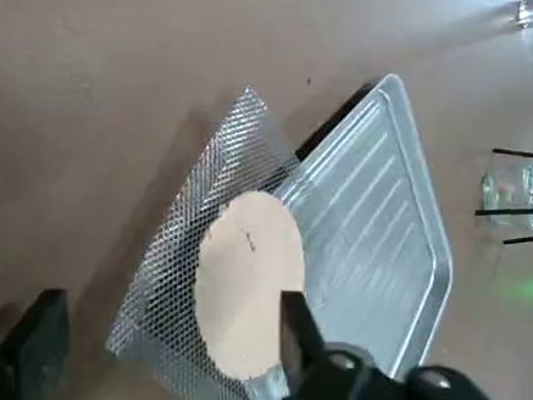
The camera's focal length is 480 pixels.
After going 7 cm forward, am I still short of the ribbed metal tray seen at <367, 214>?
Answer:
Yes.
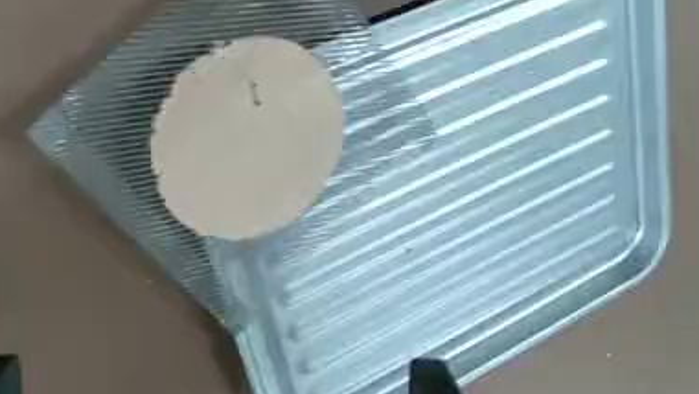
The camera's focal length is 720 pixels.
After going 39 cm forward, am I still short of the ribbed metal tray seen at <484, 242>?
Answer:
No.
